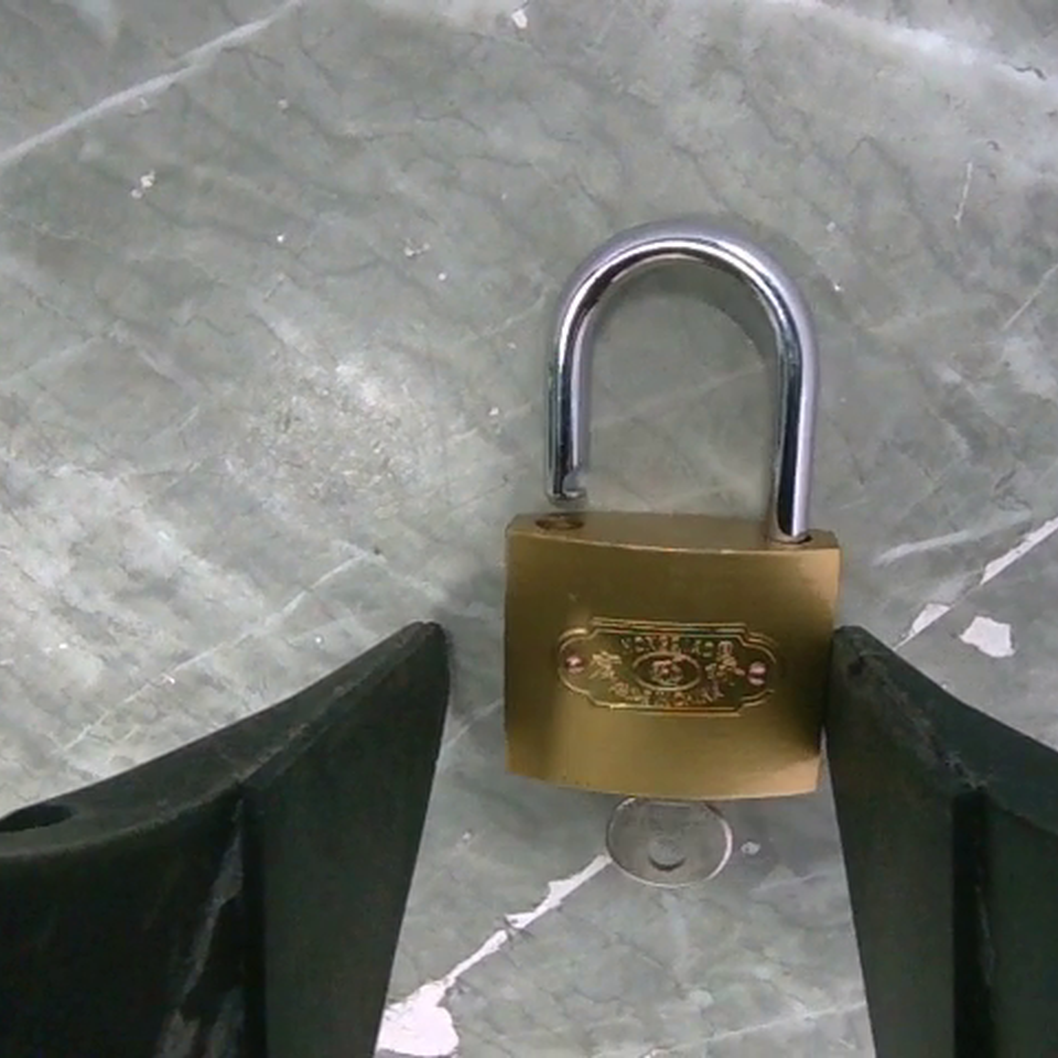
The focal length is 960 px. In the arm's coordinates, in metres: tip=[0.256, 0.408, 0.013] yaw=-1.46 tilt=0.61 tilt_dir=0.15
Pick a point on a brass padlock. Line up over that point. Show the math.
Brass padlock: pixel (671, 607)
Spot straight below the gripper: (634, 644)
Offset right in the image ≈ 0.006 m
Offset up in the image ≈ 0.010 m
Image right, in the arm's axes = (cos(yaw), sin(yaw)) = (cos(-1.46), sin(-1.46)) = (0.111, -0.994)
Image up, in the arm's axes = (-sin(yaw), cos(yaw)) = (0.994, 0.111)
Move = offset right · image right + offset up · image up = 0.006 · (0.111, -0.994) + 0.010 · (0.994, 0.111) = (0.011, -0.005) m
Target = tip + move = (0.256, 0.408) + (0.011, -0.005) = (0.267, 0.403) m
Distance to move = √(0.011² + (-0.005)²) = 0.012 m
Lined up already (within 0.02 m)? 0.012 < 0.02, so yes
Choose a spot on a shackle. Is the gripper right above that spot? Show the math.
Shackle: pixel (657, 243)
Spot straight below the gripper: (634, 644)
Offset right in the image ≈ 0.004 m
Offset up in the image ≈ 0.060 m
Image right, in the arm's axes = (cos(yaw), sin(yaw)) = (cos(-1.46), sin(-1.46)) = (0.111, -0.994)
Image up, in the arm's axes = (-sin(yaw), cos(yaw)) = (0.994, 0.111)
Move = offset right · image right + offset up · image up = 0.004 · (0.111, -0.994) + 0.060 · (0.994, 0.111) = (0.060, 0.003) m
Target = tip + move = (0.256, 0.408) + (0.060, 0.003) = (0.316, 0.411) m
Distance to move = √(0.060² + 0.003²) = 0.060 m
Lined up (within 0.02 m)? 0.060 ≥ 0.02, so no
